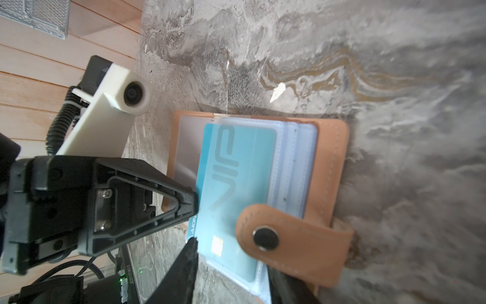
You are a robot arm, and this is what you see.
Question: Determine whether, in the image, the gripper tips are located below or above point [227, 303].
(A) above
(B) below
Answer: A

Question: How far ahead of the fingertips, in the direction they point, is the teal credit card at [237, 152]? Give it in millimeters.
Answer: 31 mm

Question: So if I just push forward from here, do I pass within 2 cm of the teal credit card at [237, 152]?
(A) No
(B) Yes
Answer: A

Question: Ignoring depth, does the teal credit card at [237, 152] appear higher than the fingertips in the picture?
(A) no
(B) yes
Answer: B

